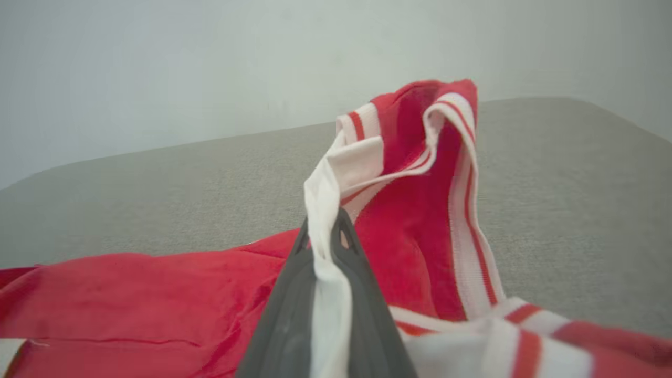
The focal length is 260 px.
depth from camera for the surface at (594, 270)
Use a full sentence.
Measured from the camera, the surface at (594, 270) is 147 mm away.
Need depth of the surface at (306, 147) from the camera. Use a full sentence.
The surface at (306, 147) appears at a camera distance of 324 mm.
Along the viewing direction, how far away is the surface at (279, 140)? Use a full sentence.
The camera is separated from the surface at (279, 140) by 361 mm.
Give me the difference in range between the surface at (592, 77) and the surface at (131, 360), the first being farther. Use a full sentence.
How much farther the surface at (592, 77) is than the surface at (131, 360) from the camera: 326 mm.
